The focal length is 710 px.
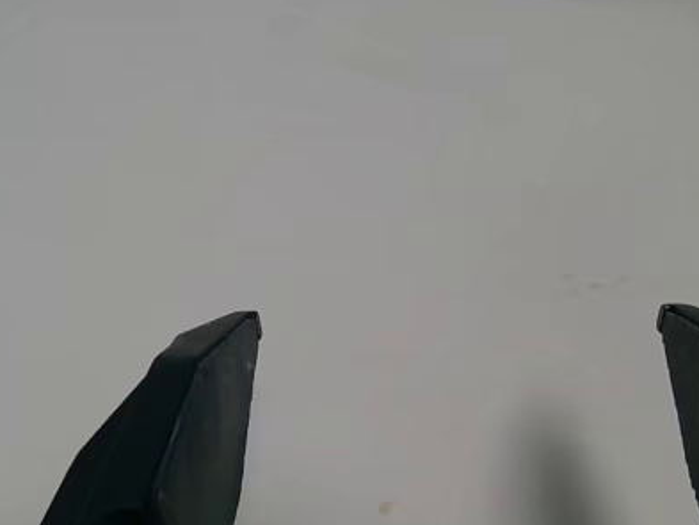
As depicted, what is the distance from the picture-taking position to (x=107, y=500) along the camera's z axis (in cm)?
8.2

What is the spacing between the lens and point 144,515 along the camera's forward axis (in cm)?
8.2

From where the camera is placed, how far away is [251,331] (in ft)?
0.423

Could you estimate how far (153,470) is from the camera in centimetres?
8.6

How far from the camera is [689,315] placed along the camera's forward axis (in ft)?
0.375

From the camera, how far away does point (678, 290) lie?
0.226 metres

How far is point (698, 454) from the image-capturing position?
10.4 cm

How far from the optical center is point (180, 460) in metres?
0.093
